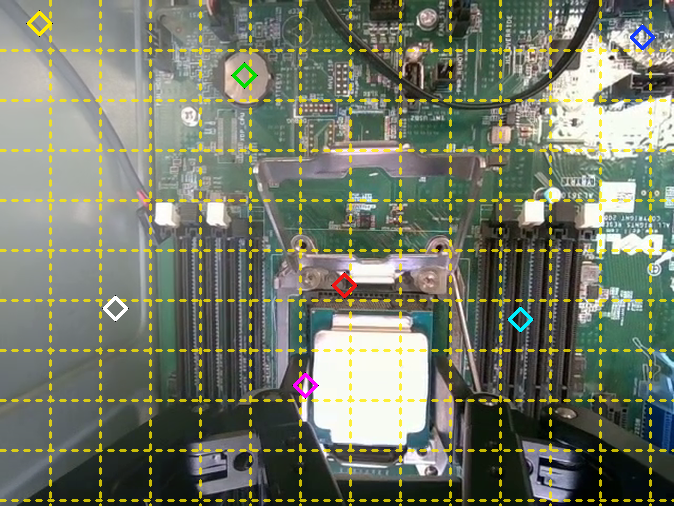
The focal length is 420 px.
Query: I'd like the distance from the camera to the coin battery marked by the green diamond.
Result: 16.4 cm
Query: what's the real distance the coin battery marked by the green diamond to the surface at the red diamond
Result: 9.3 cm
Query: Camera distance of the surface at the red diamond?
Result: 16.8 cm
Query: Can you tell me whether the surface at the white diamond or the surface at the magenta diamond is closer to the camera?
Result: The surface at the magenta diamond
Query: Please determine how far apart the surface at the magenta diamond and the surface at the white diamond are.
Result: 8.1 cm
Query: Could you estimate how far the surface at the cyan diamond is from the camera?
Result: 16.5 cm
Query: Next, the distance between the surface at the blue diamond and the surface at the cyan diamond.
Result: 11.6 cm
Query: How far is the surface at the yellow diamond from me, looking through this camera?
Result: 11.6 cm
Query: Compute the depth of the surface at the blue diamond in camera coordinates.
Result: 15.4 cm
